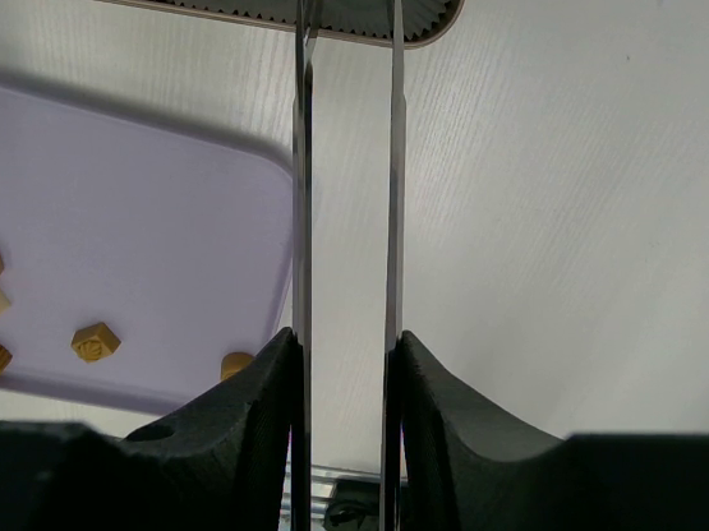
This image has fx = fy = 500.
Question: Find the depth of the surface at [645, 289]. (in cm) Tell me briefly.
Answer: The surface at [645, 289] is at a depth of 34.2cm.

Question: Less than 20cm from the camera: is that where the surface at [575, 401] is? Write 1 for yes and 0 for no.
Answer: 0

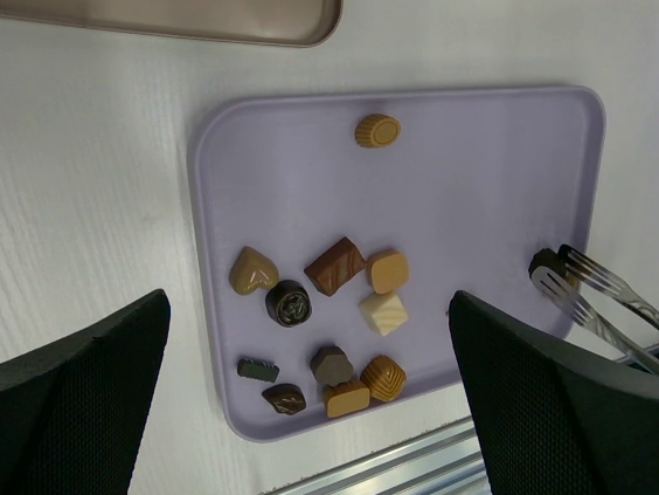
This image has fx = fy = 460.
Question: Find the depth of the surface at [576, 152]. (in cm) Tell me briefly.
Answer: The surface at [576, 152] is at a depth of 35.8cm.

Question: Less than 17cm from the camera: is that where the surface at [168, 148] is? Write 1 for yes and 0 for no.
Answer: 0

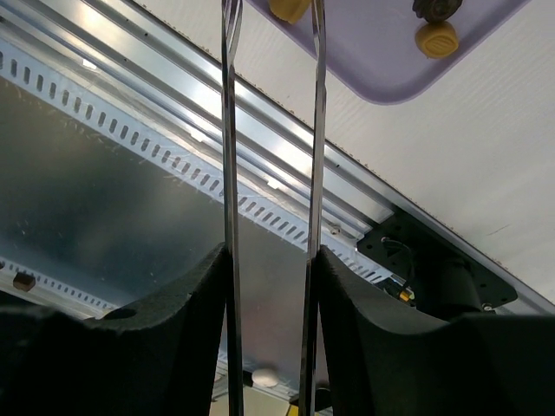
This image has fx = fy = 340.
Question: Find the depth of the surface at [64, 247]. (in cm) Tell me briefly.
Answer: The surface at [64, 247] is at a depth of 46.8cm.

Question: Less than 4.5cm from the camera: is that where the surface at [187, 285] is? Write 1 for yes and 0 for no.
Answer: 0

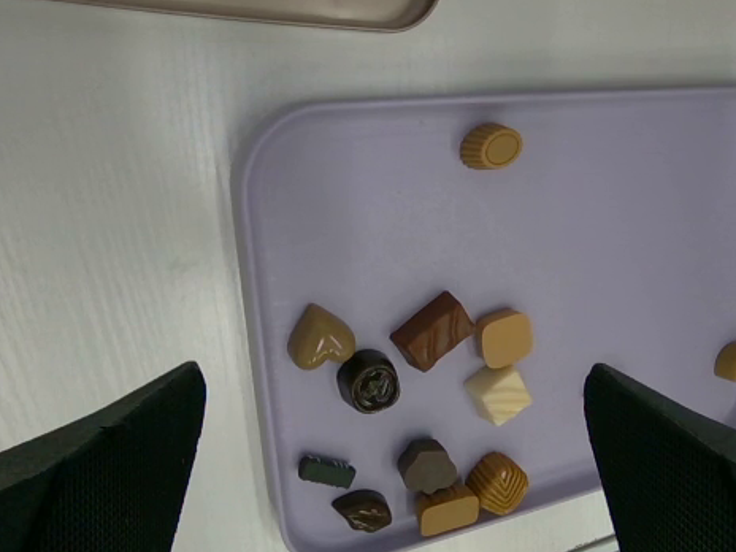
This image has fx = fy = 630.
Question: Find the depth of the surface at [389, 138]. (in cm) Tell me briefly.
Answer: The surface at [389, 138] is at a depth of 26.5cm.

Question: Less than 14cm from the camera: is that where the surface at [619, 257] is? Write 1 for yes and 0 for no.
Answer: 0

